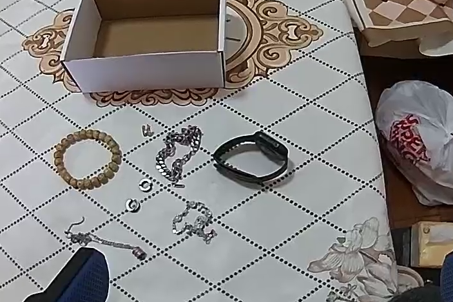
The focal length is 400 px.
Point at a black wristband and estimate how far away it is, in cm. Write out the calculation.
Pixel: (269, 145)
Edges: (217, 169), (287, 151)
Size in pixels = √((287 - 217)² + (169 - 151)²) = 72 px
Actual size ≈ 7.4 cm
Distance from the camera = focal length · actual size / size in pixels = 400 · 7.4 / 72 = 41.1 cm
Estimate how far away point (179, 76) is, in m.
0.430
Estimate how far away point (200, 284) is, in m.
0.368
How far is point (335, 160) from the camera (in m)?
0.432
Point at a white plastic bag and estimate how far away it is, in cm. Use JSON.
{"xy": [433, 140], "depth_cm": 75.0}
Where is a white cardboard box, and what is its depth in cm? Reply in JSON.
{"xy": [136, 32], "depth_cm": 48.6}
